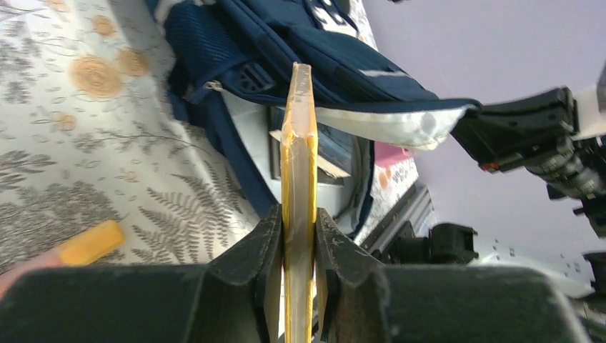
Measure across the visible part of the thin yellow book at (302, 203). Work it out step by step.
Actual span ≈ 1.3 cm
Edge pixels: (281, 203), (316, 203)
Apparent span = 316 − 281 = 35 px
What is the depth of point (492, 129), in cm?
34.6
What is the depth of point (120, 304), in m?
0.032
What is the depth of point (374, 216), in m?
0.627
